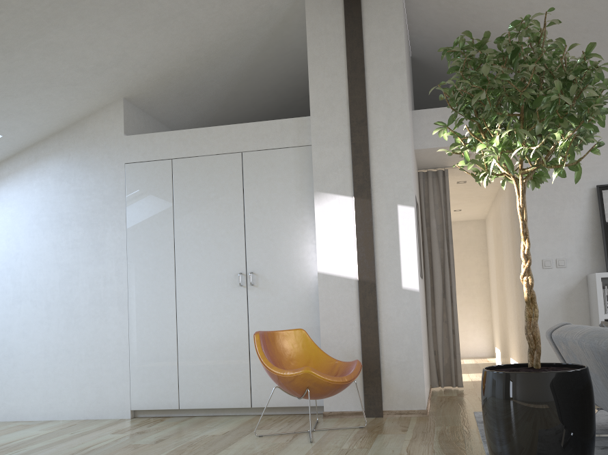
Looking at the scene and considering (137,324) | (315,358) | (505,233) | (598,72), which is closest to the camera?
(598,72)

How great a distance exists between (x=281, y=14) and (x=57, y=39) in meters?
1.86

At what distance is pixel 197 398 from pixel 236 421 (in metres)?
0.52

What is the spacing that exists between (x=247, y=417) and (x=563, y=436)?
3.23m

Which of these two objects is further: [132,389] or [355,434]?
[132,389]

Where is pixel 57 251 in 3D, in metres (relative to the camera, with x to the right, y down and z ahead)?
(-2.22, 0.22, 5.57)

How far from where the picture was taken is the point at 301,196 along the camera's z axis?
5.13 metres

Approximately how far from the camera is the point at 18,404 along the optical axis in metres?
5.45

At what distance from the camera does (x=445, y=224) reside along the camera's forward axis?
6.30 metres

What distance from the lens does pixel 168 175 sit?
214 inches

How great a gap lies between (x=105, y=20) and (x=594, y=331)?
3.89 meters

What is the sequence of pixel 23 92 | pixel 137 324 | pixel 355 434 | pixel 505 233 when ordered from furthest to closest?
pixel 505 233, pixel 137 324, pixel 23 92, pixel 355 434

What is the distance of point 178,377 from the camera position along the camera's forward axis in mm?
5180

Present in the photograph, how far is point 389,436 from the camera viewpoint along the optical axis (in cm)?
385

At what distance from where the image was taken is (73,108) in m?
5.48

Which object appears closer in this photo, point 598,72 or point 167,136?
point 598,72

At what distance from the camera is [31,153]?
5.76 metres

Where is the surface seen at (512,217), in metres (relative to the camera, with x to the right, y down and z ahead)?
(2.23, -0.10, 6.43)

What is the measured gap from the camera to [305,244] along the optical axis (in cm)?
507

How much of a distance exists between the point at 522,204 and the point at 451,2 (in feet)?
10.6

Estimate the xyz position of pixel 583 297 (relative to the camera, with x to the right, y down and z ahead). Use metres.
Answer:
(2.43, 0.60, 5.12)

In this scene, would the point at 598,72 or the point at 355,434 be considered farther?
the point at 355,434

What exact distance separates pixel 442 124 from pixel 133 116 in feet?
12.8
